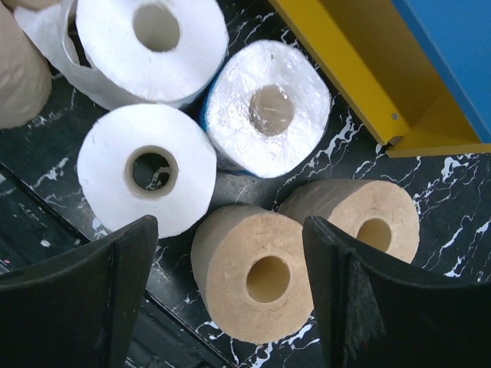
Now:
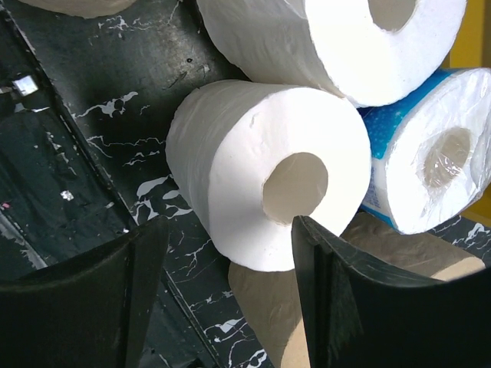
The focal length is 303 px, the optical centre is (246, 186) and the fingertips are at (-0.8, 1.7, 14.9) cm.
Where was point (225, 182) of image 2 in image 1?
[92, 182]
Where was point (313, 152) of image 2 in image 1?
[150, 143]
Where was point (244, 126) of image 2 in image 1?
[89, 144]
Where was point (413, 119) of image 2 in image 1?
[215, 95]
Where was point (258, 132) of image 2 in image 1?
[101, 144]
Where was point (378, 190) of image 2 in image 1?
[222, 153]
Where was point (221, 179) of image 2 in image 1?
[88, 181]
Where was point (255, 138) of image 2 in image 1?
[101, 149]
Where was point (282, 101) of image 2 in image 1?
[110, 120]
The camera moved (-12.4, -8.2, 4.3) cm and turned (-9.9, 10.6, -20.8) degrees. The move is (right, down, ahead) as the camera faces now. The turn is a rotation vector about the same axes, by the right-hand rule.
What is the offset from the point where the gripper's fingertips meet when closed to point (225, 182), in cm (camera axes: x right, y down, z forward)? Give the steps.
Match in image 1: (92, 182)
Lens distortion: small
Without the rotation = (92, 182) rotated by (9.9, -10.6, 20.8) degrees = (31, 51)
Shift in x = 31 - 225 = -194 px
Pixels from centre = 31 - 246 = -215 px
Depth = (focal length × move right - pixels from centre × move ahead) / shift = (303 × (-12.4) - (-215) × 4.3) / (-194) = (-3757.2 - (-924.5)) / (-194) = -2832.7 / (-194) = 14.6 cm
Right of the camera = (x - centre x) × depth / focal length = (225 - 246) × 14.6 / 303 = -1.0 cm
Down from the camera = (y - centre y) × depth / focal length = (182 - 186) × 14.6 / 303 = -0.2 cm
From the fingertips = (right, down, depth) - fingertips = (-1.0, -0.2, 14.6) - (-0.8, 1.7, 14.9) = (-0.2, -1.9, -0.3) cm
Between the fingers? maybe
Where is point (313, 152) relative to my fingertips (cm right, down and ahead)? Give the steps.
Match in image 1: (150, 143)
Lens distortion: small
Without the rotation = (150, 143) rotated by (9.9, -10.6, 20.8) degrees = (113, 36)
Shift in x = 113 - 313 = -200 px
Pixels from centre = 113 - 246 = -133 px
Depth = (focal length × move right - pixels from centre × move ahead) / shift = (303 × (-12.4) - (-133) × 4.3) / (-200) = (-3757.2 - (-571.9)) / (-200) = -3185.3 / (-200) = 15.9 cm
Right of the camera = (x - centre x) × depth / focal length = (313 - 246) × 15.9 / 303 = 3.5 cm
Down from the camera = (y - centre y) × depth / focal length = (152 - 186) × 15.9 / 303 = -1.8 cm
From the fingertips = (right, down, depth) - fingertips = (3.5, -1.8, 15.9) - (-0.8, 1.7, 14.9) = (4.3, -3.5, 1.0) cm
Between the fingers? no
